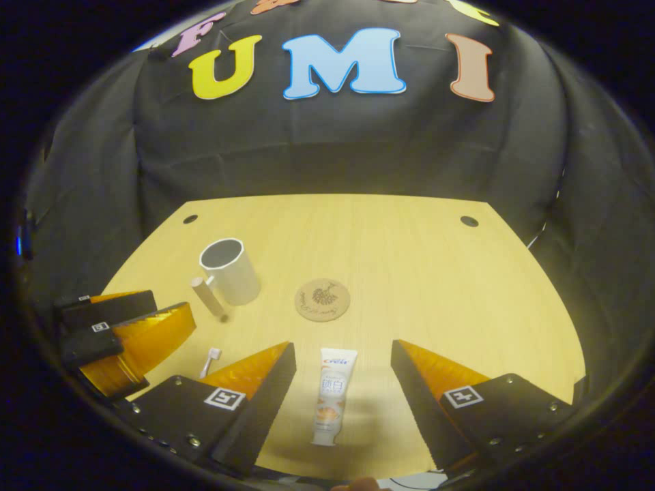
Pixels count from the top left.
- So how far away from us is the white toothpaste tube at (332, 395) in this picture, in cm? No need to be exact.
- 21 centimeters
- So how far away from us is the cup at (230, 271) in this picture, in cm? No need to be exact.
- 31 centimeters
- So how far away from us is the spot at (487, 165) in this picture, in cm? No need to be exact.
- 49 centimeters
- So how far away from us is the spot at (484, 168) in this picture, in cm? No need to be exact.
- 50 centimeters
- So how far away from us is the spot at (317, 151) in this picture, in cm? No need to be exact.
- 62 centimeters
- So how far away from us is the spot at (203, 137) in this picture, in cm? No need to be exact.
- 62 centimeters
